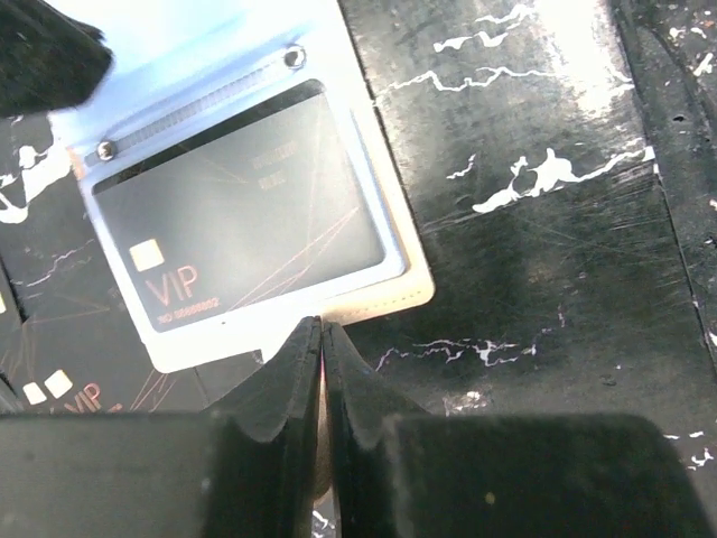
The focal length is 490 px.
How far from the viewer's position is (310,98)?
132mm

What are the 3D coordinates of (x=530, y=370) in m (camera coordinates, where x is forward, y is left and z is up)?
(0.145, -0.050, -0.030)

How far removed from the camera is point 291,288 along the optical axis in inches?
5.76

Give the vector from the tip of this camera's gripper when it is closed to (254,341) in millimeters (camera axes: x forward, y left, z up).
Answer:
(8, 22, -5)

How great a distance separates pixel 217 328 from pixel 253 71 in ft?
0.264

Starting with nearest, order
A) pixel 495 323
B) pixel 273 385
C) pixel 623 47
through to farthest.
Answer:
pixel 273 385 → pixel 623 47 → pixel 495 323

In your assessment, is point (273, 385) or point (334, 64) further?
point (334, 64)

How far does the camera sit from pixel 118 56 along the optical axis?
14.2 centimetres

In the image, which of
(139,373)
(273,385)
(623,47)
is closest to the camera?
(273,385)

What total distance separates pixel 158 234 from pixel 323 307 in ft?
0.192

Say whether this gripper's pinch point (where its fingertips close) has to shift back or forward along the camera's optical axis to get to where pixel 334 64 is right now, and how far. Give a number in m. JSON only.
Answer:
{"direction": "back", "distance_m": 0.018}

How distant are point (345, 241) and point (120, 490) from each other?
0.368 feet

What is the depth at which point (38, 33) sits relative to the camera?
83mm

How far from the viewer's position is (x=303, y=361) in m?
0.108

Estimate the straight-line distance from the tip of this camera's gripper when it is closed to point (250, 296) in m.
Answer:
0.024

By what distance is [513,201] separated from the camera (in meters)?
0.135

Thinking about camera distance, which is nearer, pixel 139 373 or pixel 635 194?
pixel 635 194

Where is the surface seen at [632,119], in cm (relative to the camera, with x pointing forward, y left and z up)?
(12.4, -6.8, 3.7)

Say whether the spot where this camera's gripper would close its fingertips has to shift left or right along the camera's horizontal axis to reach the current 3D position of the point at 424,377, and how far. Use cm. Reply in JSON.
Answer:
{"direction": "right", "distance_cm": 3.2}

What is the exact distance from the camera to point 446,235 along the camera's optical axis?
141 millimetres

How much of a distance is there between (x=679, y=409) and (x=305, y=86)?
0.448 feet

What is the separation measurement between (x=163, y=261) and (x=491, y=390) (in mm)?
112

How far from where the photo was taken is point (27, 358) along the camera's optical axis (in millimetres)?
191

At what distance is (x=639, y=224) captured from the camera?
130 millimetres

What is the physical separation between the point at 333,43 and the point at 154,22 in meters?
0.054

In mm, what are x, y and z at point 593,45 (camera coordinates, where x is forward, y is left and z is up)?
(122, -58, 55)

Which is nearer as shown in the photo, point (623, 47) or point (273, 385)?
point (273, 385)
